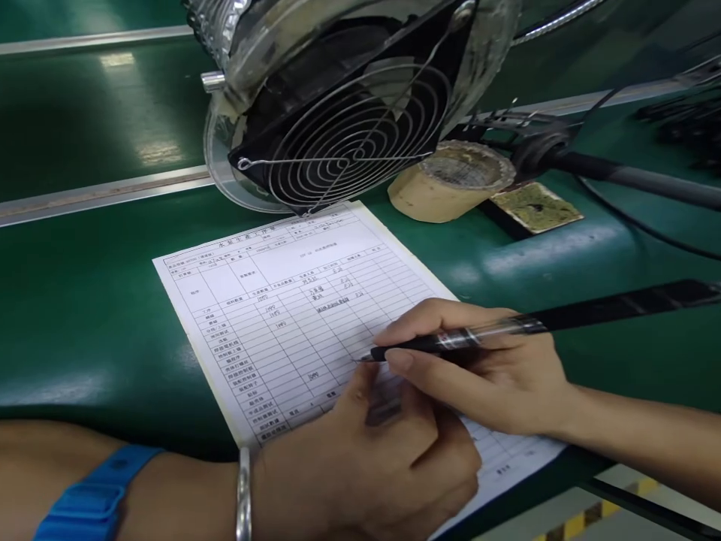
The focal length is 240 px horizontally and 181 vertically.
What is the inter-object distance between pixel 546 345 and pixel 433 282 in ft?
0.33

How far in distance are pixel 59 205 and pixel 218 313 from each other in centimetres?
22.2

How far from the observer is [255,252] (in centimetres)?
20.1

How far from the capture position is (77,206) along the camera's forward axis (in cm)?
15.8

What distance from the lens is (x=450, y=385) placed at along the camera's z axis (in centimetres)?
13.2

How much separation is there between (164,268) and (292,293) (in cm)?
11.5

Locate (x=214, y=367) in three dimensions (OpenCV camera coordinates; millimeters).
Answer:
(-103, 95, 149)

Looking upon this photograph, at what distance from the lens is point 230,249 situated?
0.634 ft

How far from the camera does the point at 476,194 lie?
0.805 ft

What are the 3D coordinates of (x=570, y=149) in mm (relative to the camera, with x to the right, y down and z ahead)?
(158, -132, 278)

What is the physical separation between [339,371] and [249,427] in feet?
0.26

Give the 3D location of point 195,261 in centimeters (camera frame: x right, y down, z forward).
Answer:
(-14.0, -1.1, 17.5)

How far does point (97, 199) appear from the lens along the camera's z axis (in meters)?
0.17

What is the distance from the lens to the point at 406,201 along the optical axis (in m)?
0.27

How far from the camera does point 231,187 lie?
158 mm

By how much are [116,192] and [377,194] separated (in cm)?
27.3

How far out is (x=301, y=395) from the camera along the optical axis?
6.51 inches
